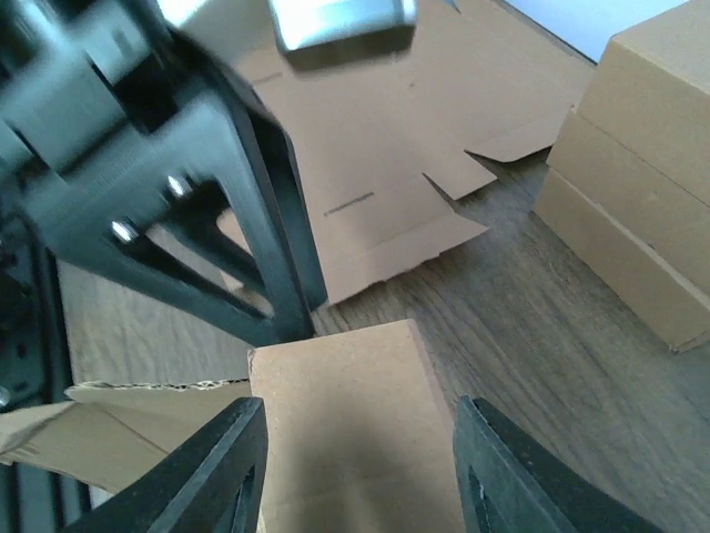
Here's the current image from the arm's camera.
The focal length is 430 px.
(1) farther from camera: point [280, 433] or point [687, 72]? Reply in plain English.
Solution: Point [687, 72] is further.
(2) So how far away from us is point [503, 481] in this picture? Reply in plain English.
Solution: 2.6 inches or so.
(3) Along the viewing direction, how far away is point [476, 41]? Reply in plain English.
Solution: About 24.3 inches from the camera.
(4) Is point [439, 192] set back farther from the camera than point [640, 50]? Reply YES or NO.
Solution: YES
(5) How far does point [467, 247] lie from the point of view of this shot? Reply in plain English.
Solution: Approximately 16.9 inches.
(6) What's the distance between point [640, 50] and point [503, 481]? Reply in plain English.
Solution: About 12.8 inches apart.
